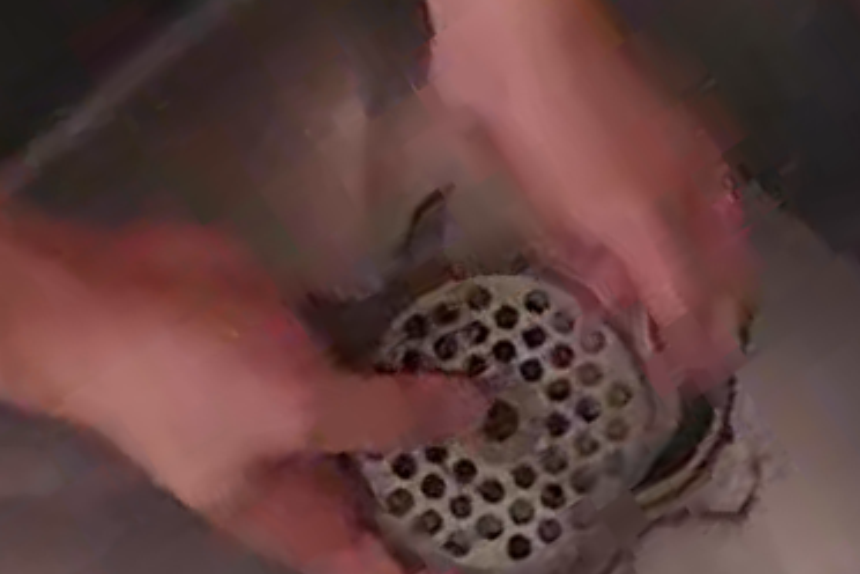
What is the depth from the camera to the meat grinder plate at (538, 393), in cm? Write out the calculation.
Edges: (354, 459), (650, 459)
True size across the view: about 9.3 cm
Size in pixels = 650 - 354 = 296 px
Focal length: about 1410 px
Depth = focal length * true size / size in pixels = 1410 * 9.3 / 296 = 44.3 cm
